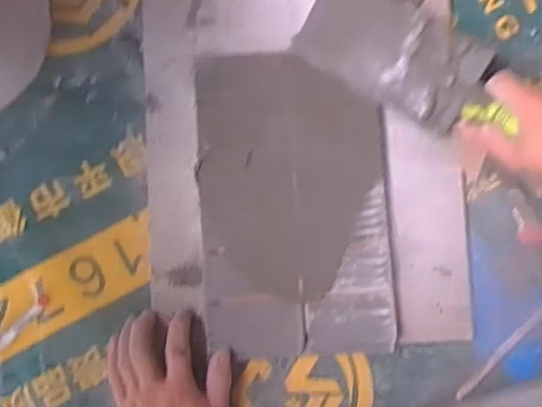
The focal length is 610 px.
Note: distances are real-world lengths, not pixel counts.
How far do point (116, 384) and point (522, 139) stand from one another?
0.427 meters

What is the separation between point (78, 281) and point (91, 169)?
113mm

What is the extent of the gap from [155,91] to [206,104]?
0.055 m

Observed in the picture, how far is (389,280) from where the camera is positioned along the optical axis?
1.953ft

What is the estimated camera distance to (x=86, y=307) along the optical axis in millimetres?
602

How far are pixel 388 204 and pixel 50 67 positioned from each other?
0.375 m

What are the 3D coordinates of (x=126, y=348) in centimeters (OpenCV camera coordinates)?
(-13.7, 13.8, 58.0)

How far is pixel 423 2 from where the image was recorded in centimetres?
64.1

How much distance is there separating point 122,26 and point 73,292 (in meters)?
0.278

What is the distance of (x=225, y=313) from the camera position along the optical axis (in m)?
0.595

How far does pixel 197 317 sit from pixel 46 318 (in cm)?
14.9

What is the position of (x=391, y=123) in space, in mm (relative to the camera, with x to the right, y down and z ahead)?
(123, -82, 616)

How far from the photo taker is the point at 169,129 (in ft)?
2.033

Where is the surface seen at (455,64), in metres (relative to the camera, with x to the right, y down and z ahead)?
(0.178, -0.134, 0.584)

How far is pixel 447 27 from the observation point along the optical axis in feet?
2.081

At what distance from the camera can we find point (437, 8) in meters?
0.641

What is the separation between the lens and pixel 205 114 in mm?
615

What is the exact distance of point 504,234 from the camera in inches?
24.34
